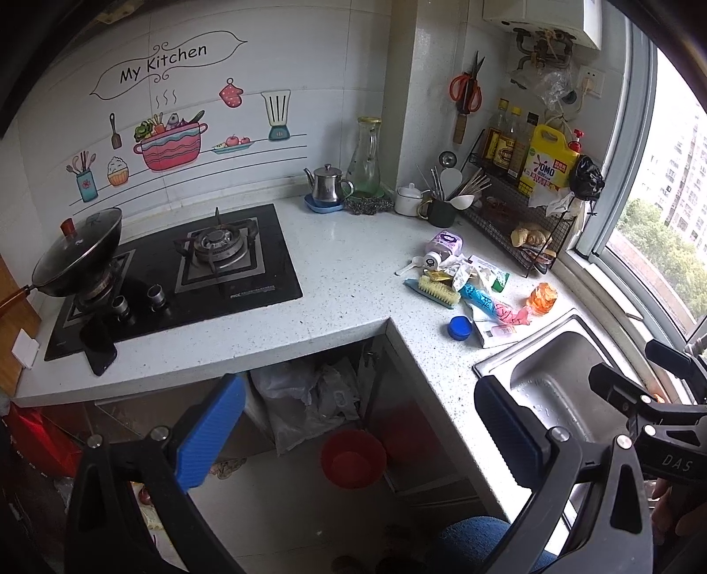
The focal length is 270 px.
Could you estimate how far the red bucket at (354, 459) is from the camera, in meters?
Approximately 0.911 meters

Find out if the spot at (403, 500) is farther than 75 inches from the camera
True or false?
False

